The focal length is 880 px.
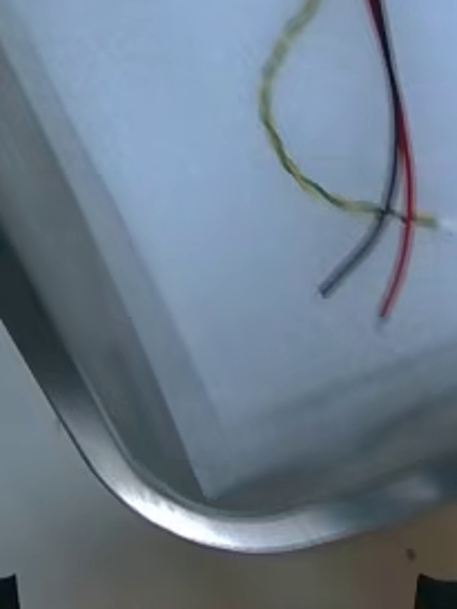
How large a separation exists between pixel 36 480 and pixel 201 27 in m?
0.135

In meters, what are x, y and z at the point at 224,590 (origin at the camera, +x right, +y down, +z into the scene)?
(-0.001, 0.078, 0.258)

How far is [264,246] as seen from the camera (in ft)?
0.671

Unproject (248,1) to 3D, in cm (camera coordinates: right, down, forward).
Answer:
(0.4, -6.5, 18.1)

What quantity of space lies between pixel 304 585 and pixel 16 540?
0.268 feet

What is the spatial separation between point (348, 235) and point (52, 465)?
0.351 feet

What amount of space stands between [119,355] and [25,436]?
0.054m

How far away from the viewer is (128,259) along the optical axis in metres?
0.211

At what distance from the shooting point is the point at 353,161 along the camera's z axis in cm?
19.3

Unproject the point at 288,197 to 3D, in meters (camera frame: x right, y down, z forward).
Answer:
(0.014, -0.025, 0.198)

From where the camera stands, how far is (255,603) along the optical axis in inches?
10.17

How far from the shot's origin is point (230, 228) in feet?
0.669

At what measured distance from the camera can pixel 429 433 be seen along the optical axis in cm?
20.6

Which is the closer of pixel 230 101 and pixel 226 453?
pixel 230 101

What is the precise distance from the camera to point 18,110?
0.643ft

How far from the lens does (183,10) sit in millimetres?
184

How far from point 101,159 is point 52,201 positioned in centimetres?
1.5

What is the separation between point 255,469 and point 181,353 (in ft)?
0.106

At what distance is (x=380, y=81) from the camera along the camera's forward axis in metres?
0.184
